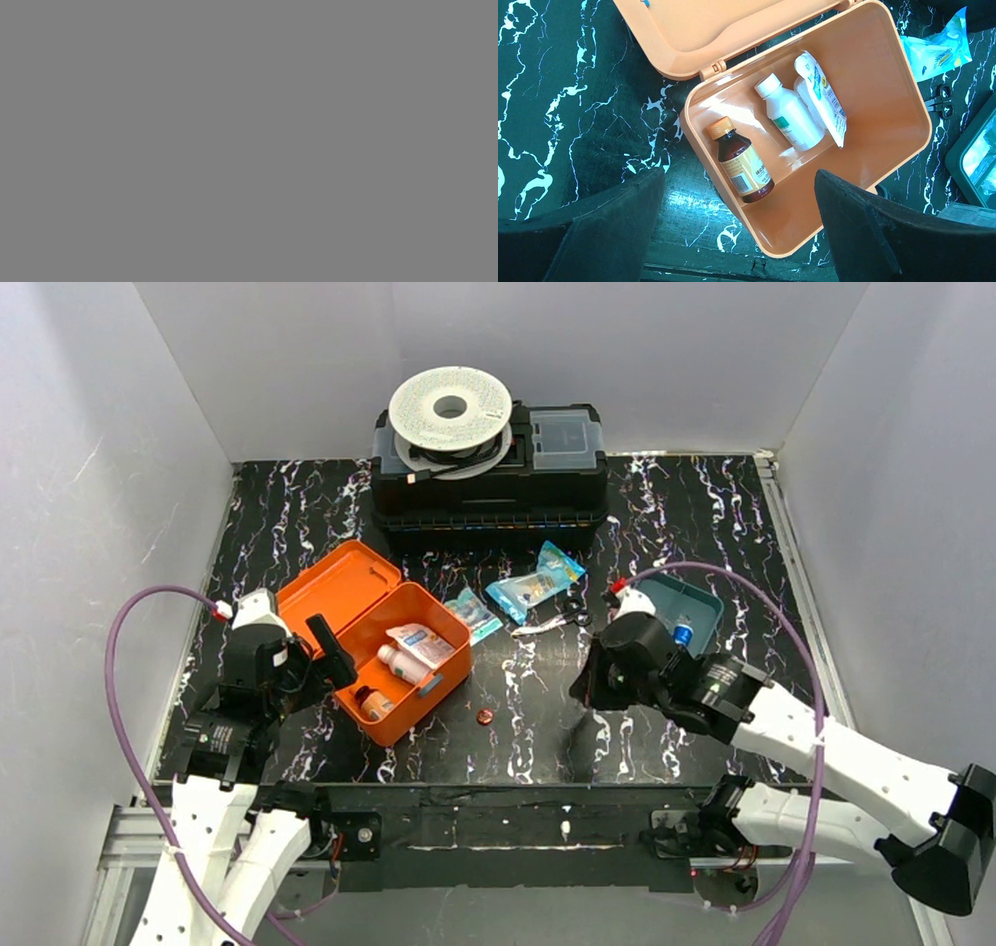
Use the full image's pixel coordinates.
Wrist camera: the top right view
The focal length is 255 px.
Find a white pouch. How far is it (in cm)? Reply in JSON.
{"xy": [821, 97], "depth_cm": 28.6}
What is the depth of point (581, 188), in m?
0.271
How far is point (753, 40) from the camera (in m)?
0.206
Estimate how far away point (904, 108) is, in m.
0.270
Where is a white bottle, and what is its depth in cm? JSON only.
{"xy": [788, 112], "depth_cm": 29.4}
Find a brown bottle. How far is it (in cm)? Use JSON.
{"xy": [742, 165], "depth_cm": 27.8}
